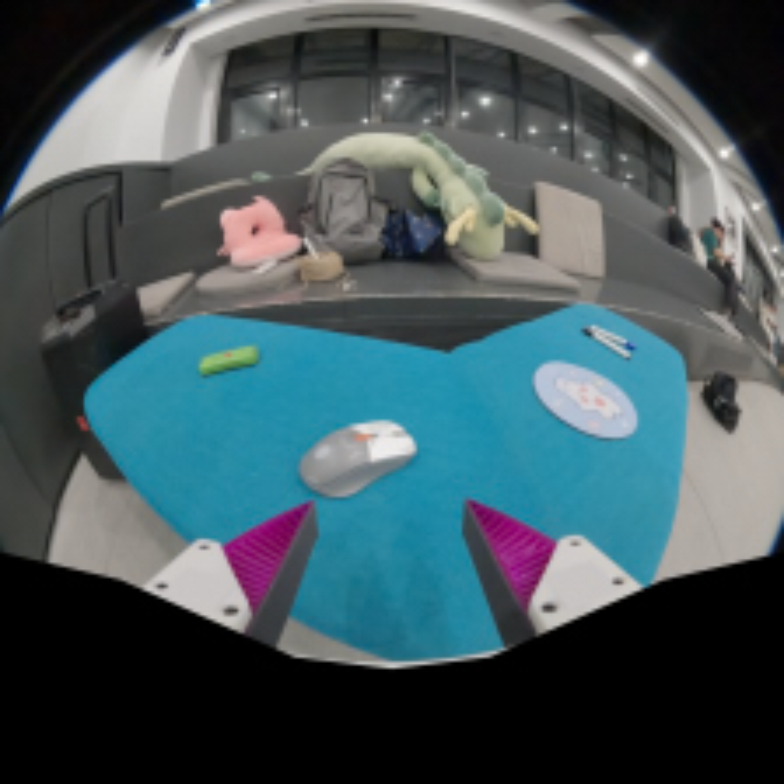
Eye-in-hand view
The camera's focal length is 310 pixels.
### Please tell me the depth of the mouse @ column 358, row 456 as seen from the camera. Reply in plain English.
The z-distance from the camera to the mouse @ column 358, row 456 is 29.6 centimetres.

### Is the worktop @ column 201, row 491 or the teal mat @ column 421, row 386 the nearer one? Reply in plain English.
Of the worktop @ column 201, row 491 and the teal mat @ column 421, row 386, nearest the camera position is the worktop.

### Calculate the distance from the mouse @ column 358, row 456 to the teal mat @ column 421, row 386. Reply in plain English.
The actual distance between the mouse @ column 358, row 456 and the teal mat @ column 421, row 386 is close to 19.0 centimetres.

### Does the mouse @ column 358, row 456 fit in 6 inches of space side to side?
yes

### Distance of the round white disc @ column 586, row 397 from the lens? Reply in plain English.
Relative to the camera, the round white disc @ column 586, row 397 sits at a depth of 42.8 centimetres.

